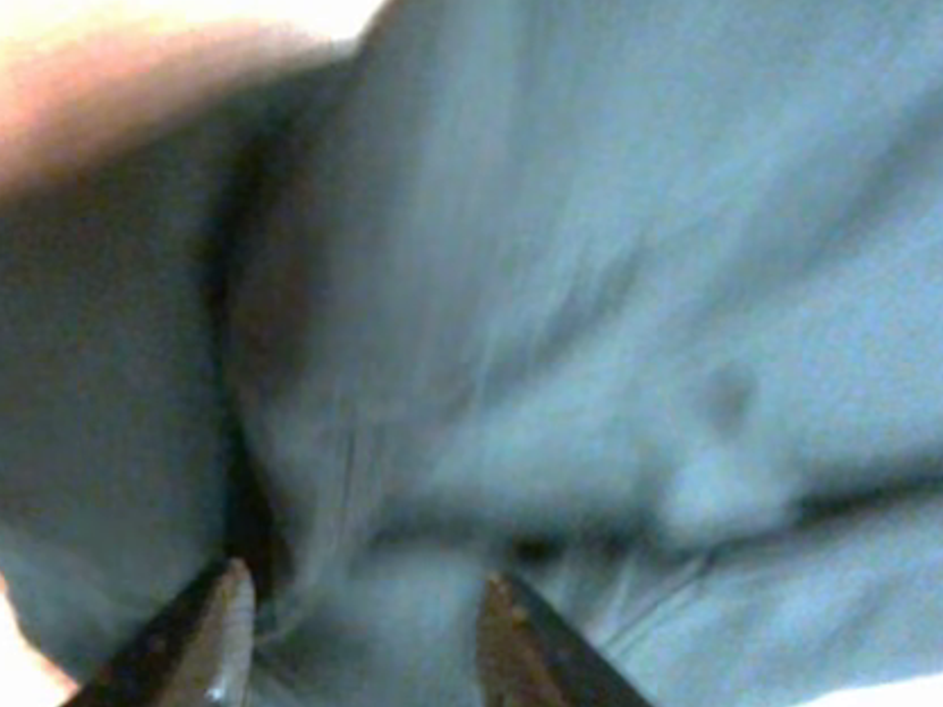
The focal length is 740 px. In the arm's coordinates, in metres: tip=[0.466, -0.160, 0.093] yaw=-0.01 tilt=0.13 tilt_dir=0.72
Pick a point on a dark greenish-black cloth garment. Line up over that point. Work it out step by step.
Dark greenish-black cloth garment: pixel (590, 291)
Going straight down, the gripper lands at: (334, 366)
Offset right in the image ≈ 0.060 m
Offset up in the image ≈ 0.015 m
Image right, in the arm's axes = (cos(yaw), sin(yaw)) = (cos(-0.01), sin(-0.01)) = (1.000, -0.010)
Image up, in the arm's axes = (-sin(yaw), cos(yaw)) = (0.010, 1.000)
Move = offset right × image right + offset up × image up = 0.060 × (1.000, -0.010) + 0.015 × (0.010, 1.000) = (0.060, 0.014) m
Target = tip + move = (0.466, -0.160) + (0.060, 0.014) = (0.526, -0.146) m
Length of the move = √(0.060² + 0.014²) = 0.062 m
Lined up before moving (within 0.02 m)? 0.062 ≥ 0.02, so no
